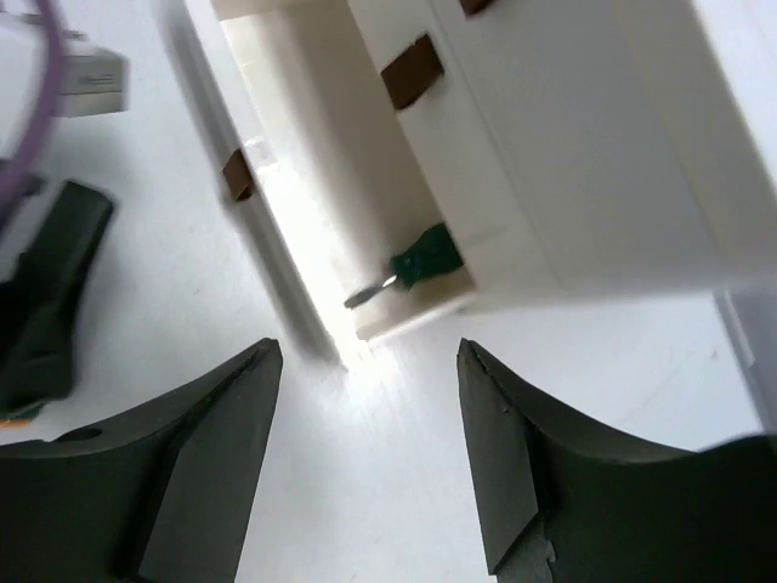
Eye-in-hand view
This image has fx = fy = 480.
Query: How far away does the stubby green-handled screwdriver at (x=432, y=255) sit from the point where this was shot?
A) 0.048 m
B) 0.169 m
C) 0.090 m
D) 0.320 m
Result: D
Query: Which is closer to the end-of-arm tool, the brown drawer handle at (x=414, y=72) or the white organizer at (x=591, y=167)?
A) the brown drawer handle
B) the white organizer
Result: B
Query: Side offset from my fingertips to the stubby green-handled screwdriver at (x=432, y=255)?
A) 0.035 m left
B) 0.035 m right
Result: B
